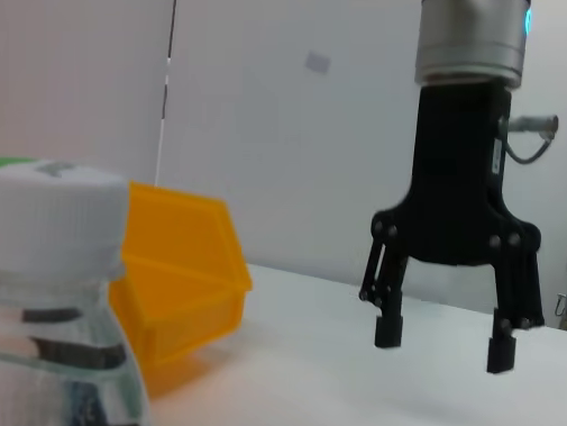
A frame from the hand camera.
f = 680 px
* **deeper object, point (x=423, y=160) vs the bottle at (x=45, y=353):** Point (x=423, y=160)
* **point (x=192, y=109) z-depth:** 89.1cm
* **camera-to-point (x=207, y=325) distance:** 48.0cm
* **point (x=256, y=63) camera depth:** 86.2cm
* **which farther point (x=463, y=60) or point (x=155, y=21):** Point (x=155, y=21)
